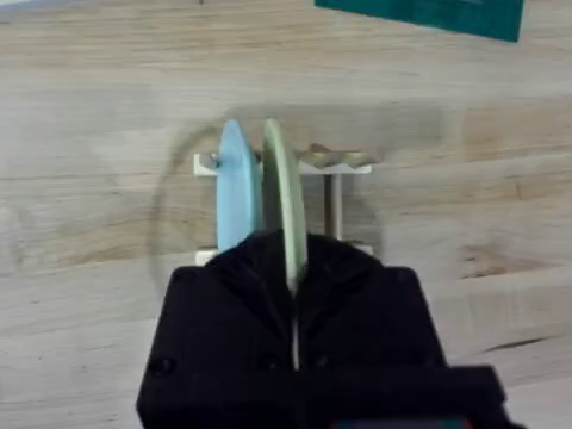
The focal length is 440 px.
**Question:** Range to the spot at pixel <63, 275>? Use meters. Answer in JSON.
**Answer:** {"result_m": 0.31}

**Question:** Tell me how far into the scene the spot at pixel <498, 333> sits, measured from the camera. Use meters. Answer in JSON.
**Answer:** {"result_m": 0.35}

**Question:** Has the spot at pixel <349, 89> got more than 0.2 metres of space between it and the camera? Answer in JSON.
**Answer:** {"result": true}

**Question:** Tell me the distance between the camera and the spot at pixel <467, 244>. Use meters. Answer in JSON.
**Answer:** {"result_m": 0.34}

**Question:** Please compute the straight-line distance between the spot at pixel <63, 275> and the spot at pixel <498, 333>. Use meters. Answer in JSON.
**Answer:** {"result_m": 0.33}

